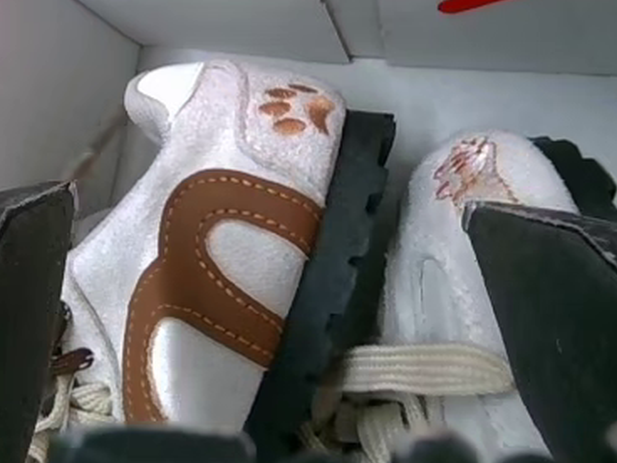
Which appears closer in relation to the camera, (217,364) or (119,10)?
(217,364)

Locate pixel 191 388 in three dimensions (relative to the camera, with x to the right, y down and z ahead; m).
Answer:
(-0.022, 0.029, 0.124)

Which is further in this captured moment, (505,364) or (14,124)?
(14,124)

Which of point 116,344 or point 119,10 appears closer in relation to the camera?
point 116,344

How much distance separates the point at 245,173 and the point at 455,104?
0.229 feet

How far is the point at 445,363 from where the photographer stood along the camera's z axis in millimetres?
129

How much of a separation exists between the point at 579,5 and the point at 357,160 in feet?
0.176

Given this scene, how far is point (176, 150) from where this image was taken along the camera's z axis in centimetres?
13.9

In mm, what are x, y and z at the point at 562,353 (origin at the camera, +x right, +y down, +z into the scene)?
(30, 14, 85)

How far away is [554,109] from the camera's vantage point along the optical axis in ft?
0.563

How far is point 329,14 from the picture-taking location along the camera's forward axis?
157mm

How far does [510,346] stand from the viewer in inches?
3.94

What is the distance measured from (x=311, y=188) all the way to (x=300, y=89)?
25 millimetres

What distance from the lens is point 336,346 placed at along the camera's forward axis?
0.445 feet

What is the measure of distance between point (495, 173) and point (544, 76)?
45mm

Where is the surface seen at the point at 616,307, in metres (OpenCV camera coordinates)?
(0.032, 0.008, 0.075)

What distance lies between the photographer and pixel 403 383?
0.441 feet

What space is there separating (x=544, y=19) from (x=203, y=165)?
0.259 feet

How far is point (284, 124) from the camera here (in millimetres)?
140

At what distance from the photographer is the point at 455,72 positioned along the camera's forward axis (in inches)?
7.05

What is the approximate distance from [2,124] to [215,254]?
0.065m
